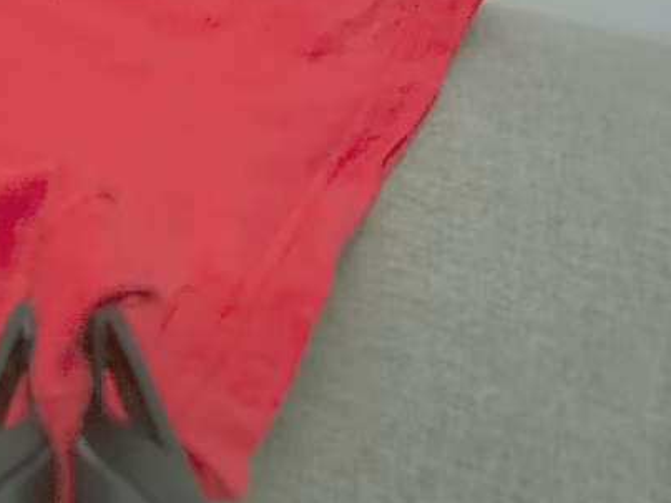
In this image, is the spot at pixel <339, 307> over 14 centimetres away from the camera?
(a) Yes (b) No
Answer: a
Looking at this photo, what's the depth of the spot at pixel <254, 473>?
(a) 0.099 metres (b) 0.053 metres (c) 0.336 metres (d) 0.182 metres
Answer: d
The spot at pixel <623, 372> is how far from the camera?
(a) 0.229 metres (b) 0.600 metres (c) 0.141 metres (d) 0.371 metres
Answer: a
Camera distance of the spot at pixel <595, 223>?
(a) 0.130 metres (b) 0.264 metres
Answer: b
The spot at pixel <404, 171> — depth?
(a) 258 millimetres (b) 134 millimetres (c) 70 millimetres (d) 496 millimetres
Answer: a
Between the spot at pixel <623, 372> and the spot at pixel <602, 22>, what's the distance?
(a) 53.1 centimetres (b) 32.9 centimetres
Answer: b
